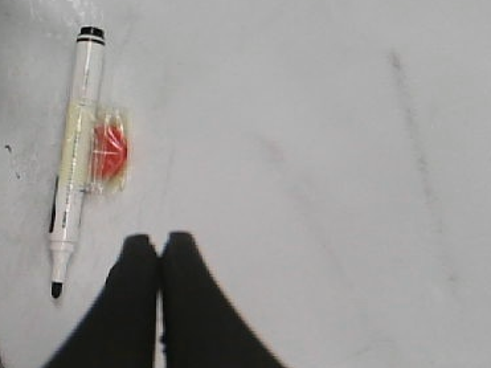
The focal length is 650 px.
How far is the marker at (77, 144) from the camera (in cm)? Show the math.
Real size ~ 14.7 cm
Endpoints: (56, 297), (94, 27)
Size in pixels = sqrt((94 - 56)**2 + (297 - 27)**2) = 273 px
Distance = focal length * real size / size in pixels = 650 * 14.7 / 273 = 35.0 cm
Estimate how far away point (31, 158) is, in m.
0.362
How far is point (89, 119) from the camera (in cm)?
35.6
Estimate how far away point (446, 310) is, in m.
0.274
